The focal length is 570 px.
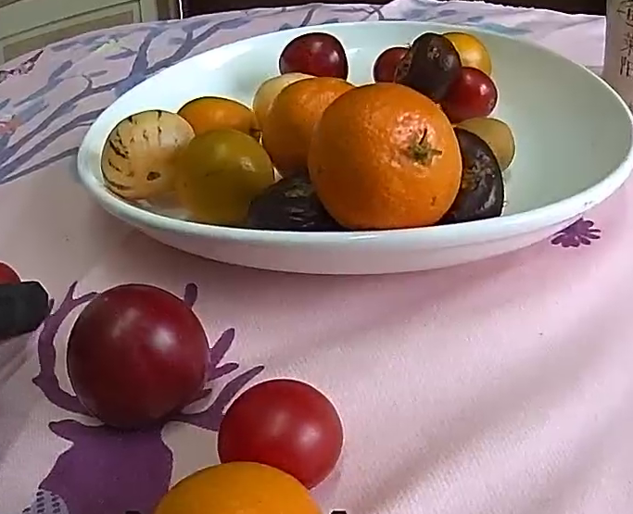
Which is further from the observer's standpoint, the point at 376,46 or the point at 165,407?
the point at 376,46

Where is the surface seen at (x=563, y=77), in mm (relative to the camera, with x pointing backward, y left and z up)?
(-276, -132, 101)

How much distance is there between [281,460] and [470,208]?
10.0 cm

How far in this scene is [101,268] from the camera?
0.729ft

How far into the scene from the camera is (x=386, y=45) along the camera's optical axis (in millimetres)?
350

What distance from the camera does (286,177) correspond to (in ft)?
0.723

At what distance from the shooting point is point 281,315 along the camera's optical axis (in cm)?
19.0

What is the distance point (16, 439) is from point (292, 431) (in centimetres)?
9.7

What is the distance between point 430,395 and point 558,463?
0.041m

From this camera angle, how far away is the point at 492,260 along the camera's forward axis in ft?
0.654

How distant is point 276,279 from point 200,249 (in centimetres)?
3.3

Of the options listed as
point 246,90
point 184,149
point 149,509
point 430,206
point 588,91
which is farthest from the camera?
point 246,90

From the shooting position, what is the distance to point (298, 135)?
8.28 inches

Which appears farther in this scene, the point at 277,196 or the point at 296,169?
the point at 296,169

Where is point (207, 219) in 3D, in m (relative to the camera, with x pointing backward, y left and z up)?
(-0.213, 0.041, 0.015)

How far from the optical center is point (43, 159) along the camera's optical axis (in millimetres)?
326

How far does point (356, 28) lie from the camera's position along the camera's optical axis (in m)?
0.357

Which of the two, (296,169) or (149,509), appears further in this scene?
(296,169)

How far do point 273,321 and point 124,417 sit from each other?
0.061 metres

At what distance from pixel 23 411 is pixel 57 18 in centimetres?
124.6

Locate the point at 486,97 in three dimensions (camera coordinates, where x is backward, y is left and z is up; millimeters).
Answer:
(-267, -84, 81)

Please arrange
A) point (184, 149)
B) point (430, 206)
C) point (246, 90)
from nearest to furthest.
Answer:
point (430, 206) → point (184, 149) → point (246, 90)

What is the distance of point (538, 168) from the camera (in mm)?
242
